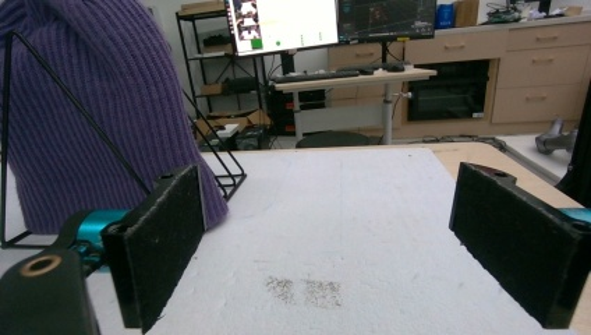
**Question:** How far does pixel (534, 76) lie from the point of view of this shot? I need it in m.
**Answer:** 2.32

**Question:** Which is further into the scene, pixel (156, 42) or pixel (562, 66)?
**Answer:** pixel (562, 66)

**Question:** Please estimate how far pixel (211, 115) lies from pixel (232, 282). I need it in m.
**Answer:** 3.03

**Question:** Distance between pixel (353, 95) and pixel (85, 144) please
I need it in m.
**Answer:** 2.48

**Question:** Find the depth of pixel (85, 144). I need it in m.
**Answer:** 0.26

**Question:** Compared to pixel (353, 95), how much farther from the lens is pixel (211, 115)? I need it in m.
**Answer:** 0.50

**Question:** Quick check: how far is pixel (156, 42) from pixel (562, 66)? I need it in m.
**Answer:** 3.02

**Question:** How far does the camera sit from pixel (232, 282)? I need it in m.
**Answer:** 0.22

